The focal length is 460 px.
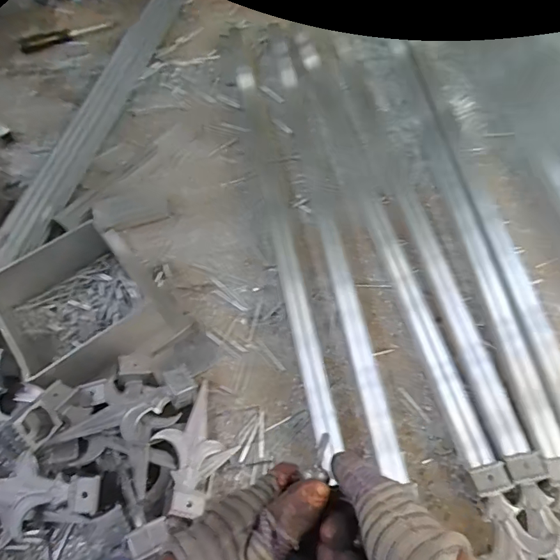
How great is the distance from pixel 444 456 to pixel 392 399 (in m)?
0.080

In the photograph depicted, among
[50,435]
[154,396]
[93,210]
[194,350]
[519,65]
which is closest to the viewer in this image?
[50,435]

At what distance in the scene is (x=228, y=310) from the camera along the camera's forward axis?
59.7 centimetres

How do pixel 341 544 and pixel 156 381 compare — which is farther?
pixel 156 381

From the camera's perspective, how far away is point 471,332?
1.809 ft

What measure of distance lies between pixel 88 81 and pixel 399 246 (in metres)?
0.645

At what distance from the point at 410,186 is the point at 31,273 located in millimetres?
540

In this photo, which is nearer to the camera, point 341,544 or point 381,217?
point 341,544

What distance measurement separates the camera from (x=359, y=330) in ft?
1.810

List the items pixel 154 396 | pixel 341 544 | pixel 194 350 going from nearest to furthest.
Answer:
pixel 341 544 < pixel 154 396 < pixel 194 350

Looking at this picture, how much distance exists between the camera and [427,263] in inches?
23.73

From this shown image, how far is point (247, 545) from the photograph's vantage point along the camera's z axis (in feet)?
0.827

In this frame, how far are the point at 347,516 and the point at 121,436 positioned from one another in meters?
0.297

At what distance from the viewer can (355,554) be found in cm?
24.4

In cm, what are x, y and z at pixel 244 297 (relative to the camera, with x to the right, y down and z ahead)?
(-4.7, 2.3, 60.8)

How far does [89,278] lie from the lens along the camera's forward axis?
1.978ft

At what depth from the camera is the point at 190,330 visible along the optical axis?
575 mm

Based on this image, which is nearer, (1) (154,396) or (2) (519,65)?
(1) (154,396)

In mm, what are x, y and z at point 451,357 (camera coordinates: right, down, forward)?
(200, 91, 539)

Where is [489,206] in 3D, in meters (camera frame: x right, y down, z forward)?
(0.302, -0.106, 0.665)

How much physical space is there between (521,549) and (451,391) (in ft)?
0.520

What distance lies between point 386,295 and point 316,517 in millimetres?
379

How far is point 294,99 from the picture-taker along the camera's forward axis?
788 mm
